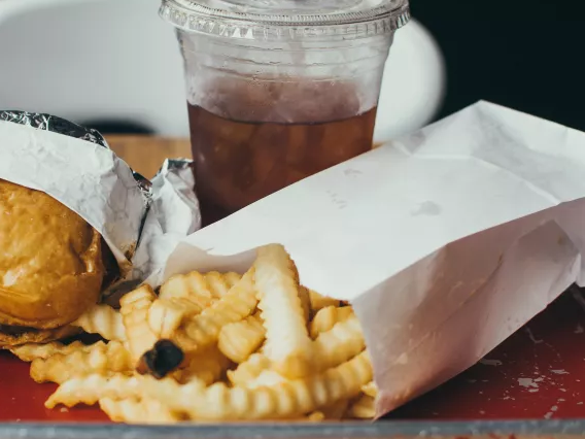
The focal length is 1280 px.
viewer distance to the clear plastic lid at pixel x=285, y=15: 51 centimeters
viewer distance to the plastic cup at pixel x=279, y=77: 52 centimeters
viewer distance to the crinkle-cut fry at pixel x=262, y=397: 41 centimeters
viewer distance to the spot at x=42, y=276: 45 centimeters
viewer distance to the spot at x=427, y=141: 54 centimeters
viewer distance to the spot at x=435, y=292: 45 centimeters
